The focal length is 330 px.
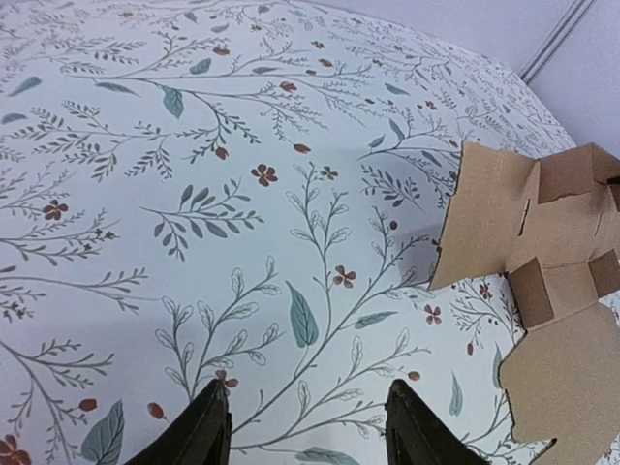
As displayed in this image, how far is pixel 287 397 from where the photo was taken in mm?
138

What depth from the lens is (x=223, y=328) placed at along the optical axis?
0.481ft

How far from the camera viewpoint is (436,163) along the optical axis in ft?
0.903

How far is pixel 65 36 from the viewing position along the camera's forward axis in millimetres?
219

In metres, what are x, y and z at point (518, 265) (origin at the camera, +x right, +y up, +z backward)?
(0.171, -0.031, -0.228)

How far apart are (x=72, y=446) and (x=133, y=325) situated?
0.064 meters

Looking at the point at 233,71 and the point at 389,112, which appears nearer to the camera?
the point at 233,71

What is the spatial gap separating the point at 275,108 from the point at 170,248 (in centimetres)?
14.0

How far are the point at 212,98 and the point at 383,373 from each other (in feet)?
0.709

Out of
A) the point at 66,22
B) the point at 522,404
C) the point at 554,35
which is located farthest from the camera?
the point at 554,35

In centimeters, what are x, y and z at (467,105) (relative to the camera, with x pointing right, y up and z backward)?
(21.2, 16.1, -38.1)

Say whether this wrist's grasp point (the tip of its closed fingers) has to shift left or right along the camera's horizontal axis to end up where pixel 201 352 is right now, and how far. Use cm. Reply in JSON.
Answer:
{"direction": "left", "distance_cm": 4.8}

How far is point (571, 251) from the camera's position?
10.15 inches

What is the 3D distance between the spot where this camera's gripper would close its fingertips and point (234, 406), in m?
0.055

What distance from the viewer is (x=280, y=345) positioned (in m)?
0.151

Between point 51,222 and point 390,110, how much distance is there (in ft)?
0.946

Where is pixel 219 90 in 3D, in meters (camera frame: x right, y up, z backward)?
(-0.068, 0.105, -0.234)

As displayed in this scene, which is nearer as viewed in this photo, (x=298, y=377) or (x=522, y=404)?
(x=298, y=377)

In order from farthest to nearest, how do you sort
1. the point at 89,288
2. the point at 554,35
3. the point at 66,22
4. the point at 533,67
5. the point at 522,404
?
the point at 533,67 > the point at 554,35 > the point at 66,22 > the point at 522,404 > the point at 89,288

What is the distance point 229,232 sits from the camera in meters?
0.175

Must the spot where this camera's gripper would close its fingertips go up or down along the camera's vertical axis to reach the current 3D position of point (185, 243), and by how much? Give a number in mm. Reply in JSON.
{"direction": "up", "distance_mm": 44}

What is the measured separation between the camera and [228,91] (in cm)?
23.7

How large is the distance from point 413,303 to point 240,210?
11.5cm

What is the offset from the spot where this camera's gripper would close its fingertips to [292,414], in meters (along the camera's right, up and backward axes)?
(-0.007, -0.033, -0.042)

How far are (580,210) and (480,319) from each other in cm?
16.9

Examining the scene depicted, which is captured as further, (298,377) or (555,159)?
(555,159)

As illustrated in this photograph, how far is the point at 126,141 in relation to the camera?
182 millimetres
